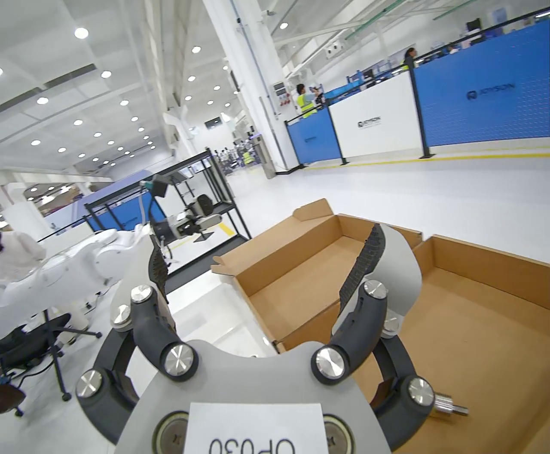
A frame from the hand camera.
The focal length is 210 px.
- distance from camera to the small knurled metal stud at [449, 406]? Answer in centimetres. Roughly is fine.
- About 19 cm.
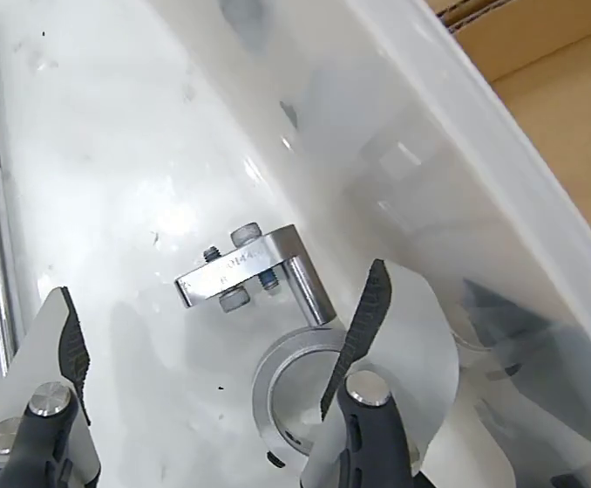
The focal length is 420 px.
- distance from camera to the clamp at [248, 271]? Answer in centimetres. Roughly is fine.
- About 14 cm.
